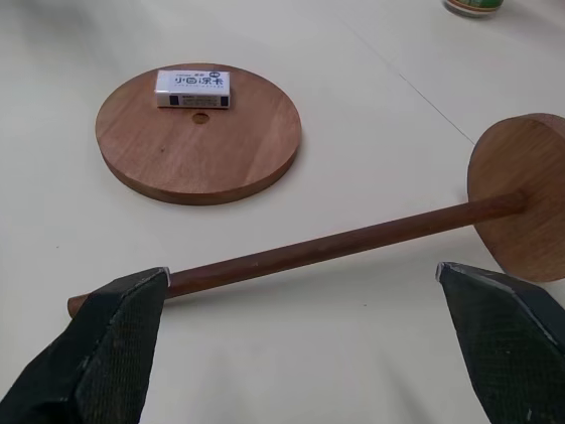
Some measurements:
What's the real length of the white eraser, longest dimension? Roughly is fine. Roughly 0.05 metres at its longest.
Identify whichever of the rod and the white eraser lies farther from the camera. That would be the white eraser.
